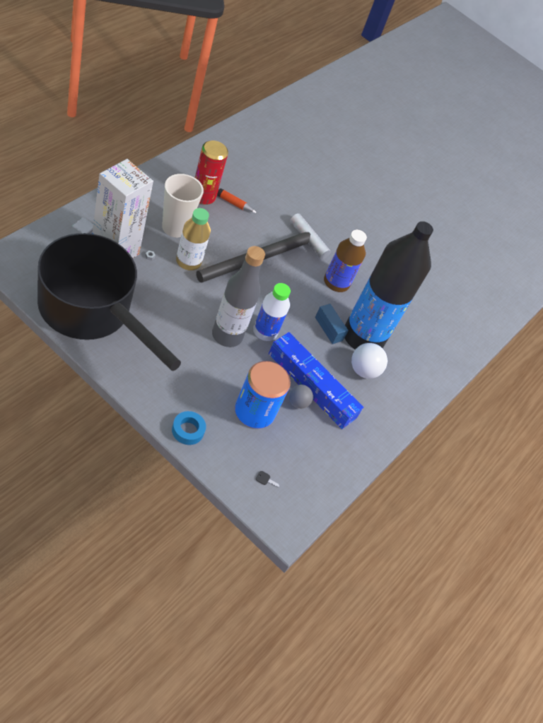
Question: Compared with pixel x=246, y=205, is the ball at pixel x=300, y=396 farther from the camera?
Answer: Nope

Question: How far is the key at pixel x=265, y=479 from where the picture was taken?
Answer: Its depth is about 1.48 meters.

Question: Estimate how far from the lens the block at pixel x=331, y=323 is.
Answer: Around 1.67 meters.

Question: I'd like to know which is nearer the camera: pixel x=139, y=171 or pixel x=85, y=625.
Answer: Pixel x=139, y=171, I think.

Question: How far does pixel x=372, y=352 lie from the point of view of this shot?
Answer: Maybe 1.62 meters.

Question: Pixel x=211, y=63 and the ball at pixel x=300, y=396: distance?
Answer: Best guess: 1.97 meters.

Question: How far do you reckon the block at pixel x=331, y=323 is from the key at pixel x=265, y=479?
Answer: Around 0.35 meters, point to point.

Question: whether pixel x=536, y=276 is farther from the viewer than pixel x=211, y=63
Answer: Nope

